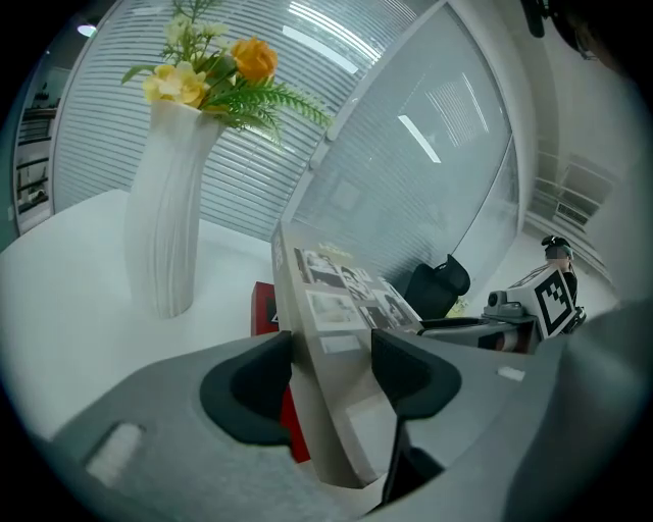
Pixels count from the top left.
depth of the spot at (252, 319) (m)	0.214
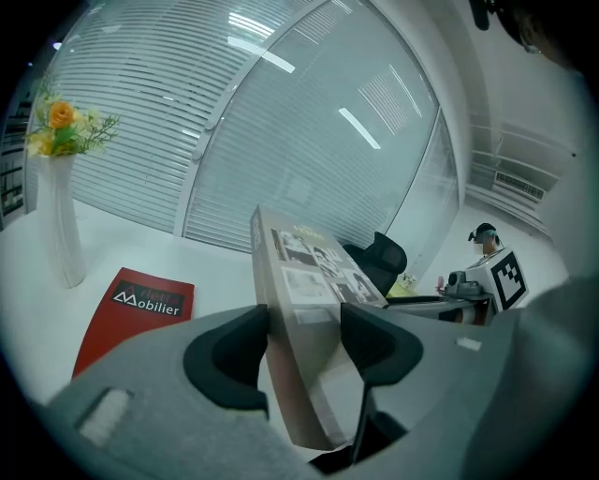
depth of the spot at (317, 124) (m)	0.444
